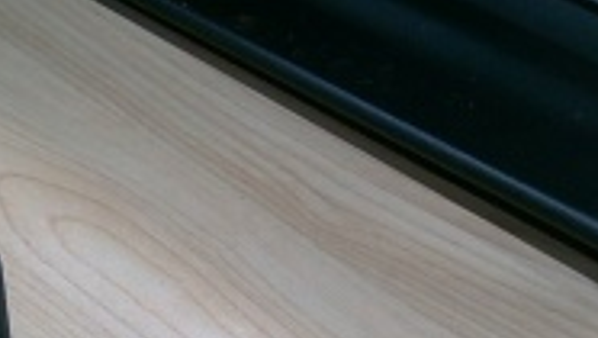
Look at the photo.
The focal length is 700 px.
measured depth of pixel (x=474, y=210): 0.300 m
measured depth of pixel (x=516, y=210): 0.305 m
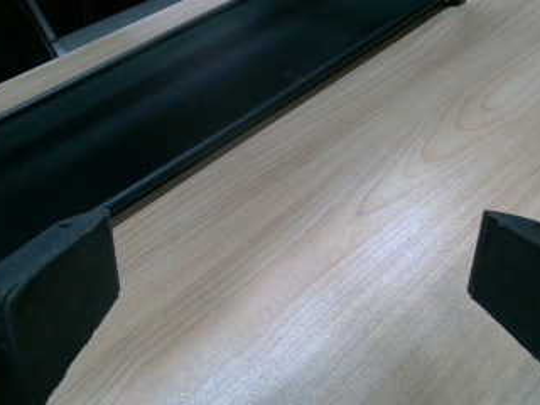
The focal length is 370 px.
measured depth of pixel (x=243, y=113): 0.308 m
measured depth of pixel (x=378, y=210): 0.226 m
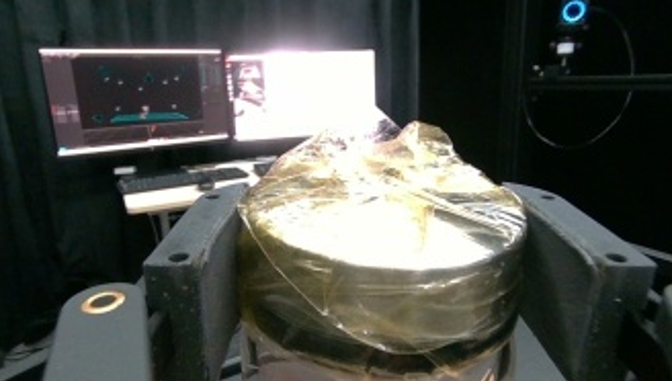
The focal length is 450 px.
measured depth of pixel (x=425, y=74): 1.709 m
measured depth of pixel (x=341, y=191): 0.090 m
